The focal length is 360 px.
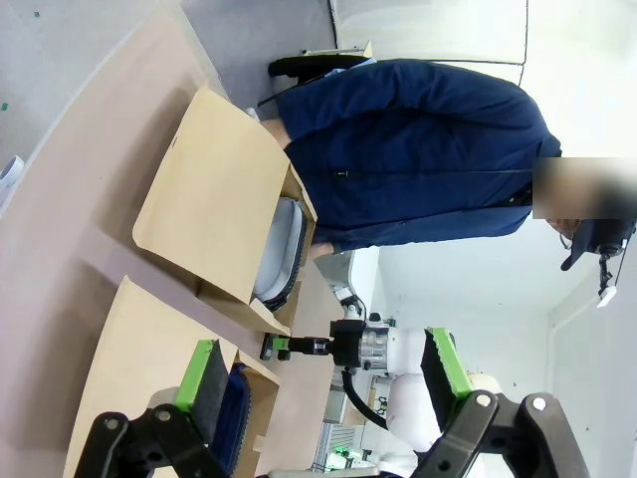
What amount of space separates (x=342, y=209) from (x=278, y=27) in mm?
1976

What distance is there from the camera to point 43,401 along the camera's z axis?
0.25 meters

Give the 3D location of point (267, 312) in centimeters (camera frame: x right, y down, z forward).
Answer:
(-7.6, 10.0, 52.4)

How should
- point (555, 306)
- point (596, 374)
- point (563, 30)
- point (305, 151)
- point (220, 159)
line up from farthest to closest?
point (555, 306) → point (596, 374) → point (563, 30) → point (305, 151) → point (220, 159)

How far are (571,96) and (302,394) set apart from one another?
3.64 metres

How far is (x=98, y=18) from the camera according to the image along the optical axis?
0.83 metres

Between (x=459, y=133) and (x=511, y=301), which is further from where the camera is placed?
(x=511, y=301)

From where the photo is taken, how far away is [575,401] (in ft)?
9.04

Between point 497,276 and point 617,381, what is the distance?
5.733 feet

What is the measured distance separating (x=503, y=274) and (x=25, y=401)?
12.981ft

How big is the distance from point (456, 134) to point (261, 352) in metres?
0.59

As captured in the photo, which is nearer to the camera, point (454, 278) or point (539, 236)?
point (539, 236)

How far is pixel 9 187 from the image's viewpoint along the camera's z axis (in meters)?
0.23

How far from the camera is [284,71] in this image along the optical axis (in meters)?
2.09

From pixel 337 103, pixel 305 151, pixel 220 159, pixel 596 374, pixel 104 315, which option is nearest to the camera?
pixel 104 315

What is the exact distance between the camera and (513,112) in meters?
0.61

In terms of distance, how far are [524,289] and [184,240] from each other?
4.06m

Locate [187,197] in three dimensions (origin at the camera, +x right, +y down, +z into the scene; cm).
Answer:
(-14.8, -5.3, 38.9)

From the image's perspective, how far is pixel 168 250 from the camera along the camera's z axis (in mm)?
363

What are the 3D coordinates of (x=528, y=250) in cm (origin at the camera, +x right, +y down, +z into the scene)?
(206.6, 6.0, 315.2)

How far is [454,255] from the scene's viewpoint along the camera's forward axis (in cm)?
347.2

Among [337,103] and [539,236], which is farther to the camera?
[539,236]

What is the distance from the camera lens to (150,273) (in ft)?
1.33
